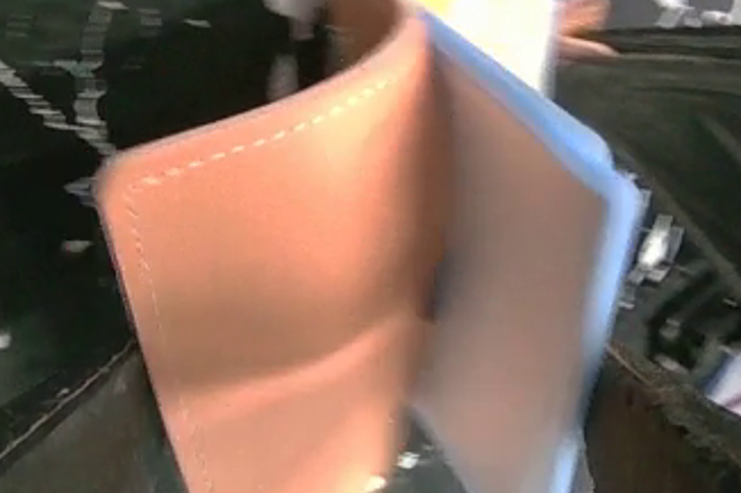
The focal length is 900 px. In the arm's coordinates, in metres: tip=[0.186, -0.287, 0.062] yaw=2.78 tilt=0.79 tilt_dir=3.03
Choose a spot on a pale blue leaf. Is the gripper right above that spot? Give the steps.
Pale blue leaf: pixel (548, 339)
Where the gripper would land: (358, 334)
Error right in the picture ~ 0.012 m
Error up in the picture ~ 0.011 m
Picture right, in the arm's axes = (cos(yaw), sin(yaw)) = (cos(2.78), sin(2.78)) = (-0.935, 0.354)
Picture up, in the arm's axes = (-sin(yaw), cos(yaw)) = (-0.354, -0.935)
Move = error right * picture right + error up * picture up = 0.012 * (-0.935, 0.354) + 0.011 * (-0.354, -0.935) = (-0.015, -0.006) m
New position = tip + move = (0.186, -0.287) + (-0.015, -0.006) = (0.171, -0.293) m
Length of the move = sqrt((-0.015)**2 + (-0.006)**2) = 0.016 m
Lined up (within 0.02 m)? 0.016 < 0.02, so yes
